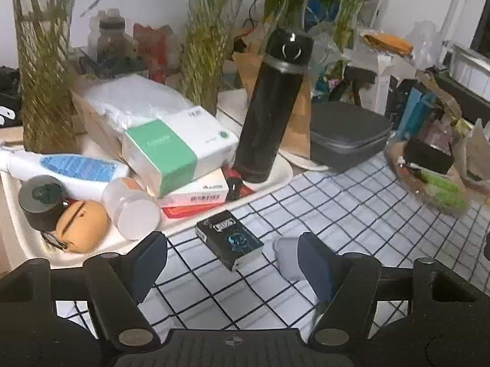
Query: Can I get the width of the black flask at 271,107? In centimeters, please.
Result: Around 6.2 centimeters, I'd say.
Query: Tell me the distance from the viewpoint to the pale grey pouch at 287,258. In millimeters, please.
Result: 390 millimeters or so.
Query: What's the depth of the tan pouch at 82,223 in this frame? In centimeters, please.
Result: Roughly 33.4 centimeters from the viewpoint.
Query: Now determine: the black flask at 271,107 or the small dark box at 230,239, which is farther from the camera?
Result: The black flask, I'd say.
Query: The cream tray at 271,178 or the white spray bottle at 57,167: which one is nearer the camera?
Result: The closer one is the white spray bottle.
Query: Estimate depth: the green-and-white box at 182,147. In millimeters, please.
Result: Approximately 414 millimeters.
